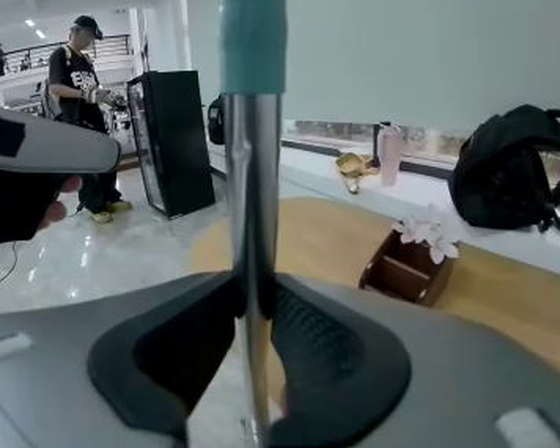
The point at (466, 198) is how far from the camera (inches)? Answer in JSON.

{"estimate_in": 25.4}

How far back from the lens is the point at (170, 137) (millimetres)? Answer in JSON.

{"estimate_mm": 1517}

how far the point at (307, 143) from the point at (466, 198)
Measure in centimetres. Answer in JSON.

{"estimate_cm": 113.2}

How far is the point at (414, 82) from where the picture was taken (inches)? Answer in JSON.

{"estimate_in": 32.4}

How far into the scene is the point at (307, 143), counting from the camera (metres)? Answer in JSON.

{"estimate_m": 1.590}

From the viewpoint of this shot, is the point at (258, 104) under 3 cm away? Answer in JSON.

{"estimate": false}

